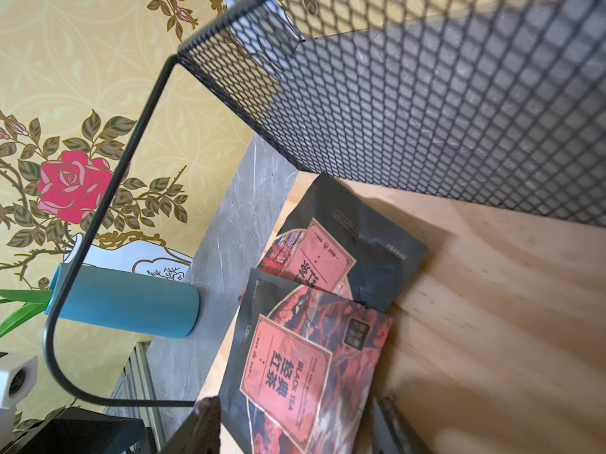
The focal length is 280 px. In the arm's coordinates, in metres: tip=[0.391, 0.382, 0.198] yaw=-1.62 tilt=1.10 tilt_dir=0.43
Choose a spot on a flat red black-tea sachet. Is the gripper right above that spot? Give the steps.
Flat red black-tea sachet: pixel (298, 373)
Spot straight below the gripper: (320, 411)
Gap right in the picture ≈ -0.011 m
Gap up in the picture ≈ 0.012 m
Picture right, in the arm's axes = (cos(yaw), sin(yaw)) = (cos(-1.62), sin(-1.62)) = (-0.049, -0.999)
Picture up, in the arm's axes = (-sin(yaw), cos(yaw)) = (0.999, -0.049)
Move = gap right × picture right + gap up × picture up = -0.011 × (-0.049, -0.999) + 0.012 × (0.999, -0.049) = (0.013, 0.010) m
New position = tip + move = (0.391, 0.382) + (0.013, 0.010) = (0.404, 0.392) m
Length of the move = √(0.013² + 0.010²) = 0.016 m
Lined up (within 0.02 m)? 0.016 < 0.02, so yes
